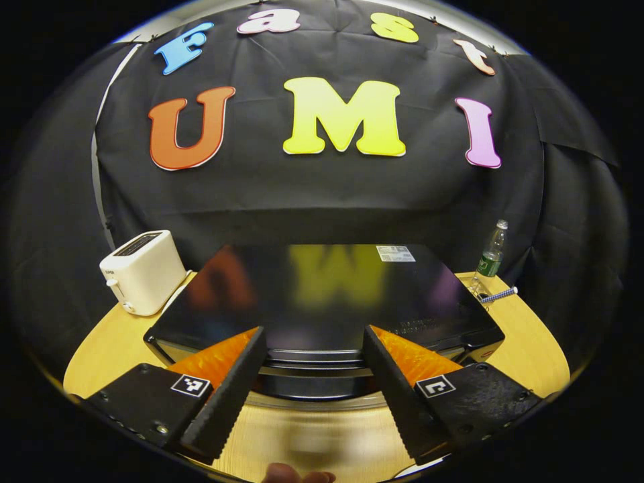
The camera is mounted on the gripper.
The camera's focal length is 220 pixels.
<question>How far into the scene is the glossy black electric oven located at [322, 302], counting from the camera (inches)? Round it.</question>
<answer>7 in</answer>
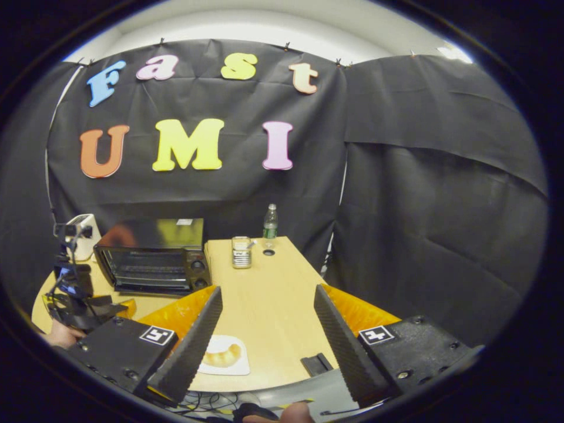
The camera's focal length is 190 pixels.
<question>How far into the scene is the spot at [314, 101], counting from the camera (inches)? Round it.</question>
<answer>38 in</answer>
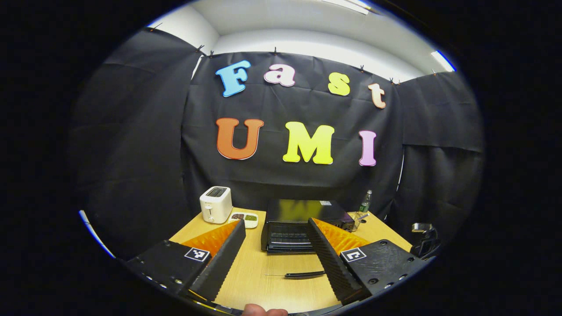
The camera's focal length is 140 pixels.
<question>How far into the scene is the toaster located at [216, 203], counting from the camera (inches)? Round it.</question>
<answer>22 in</answer>
